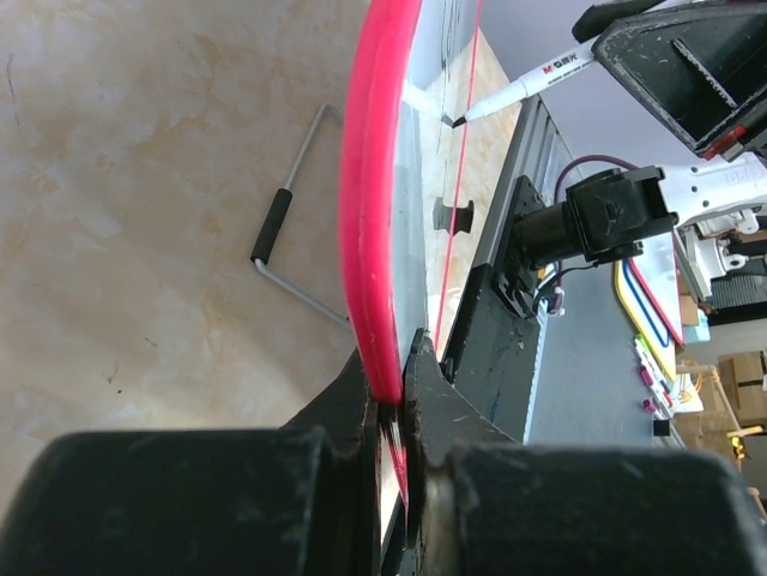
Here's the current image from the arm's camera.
In this image, the black grip located at (278,210) sits on the gripper's left.
Moving straight along its axis, the tool tip reaches the level of the black grip located at (278,210) after 143 mm.
